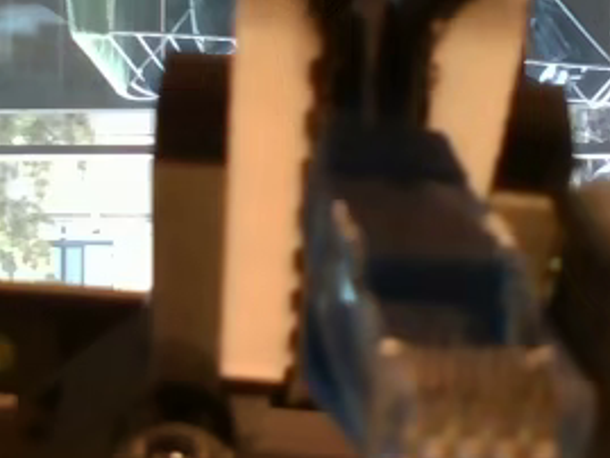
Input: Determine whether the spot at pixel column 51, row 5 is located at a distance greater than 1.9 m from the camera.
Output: Yes
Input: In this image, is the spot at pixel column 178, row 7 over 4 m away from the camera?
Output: No
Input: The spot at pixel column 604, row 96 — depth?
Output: 2.73 m
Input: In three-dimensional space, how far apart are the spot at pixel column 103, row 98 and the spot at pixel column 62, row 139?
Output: 0.13 m
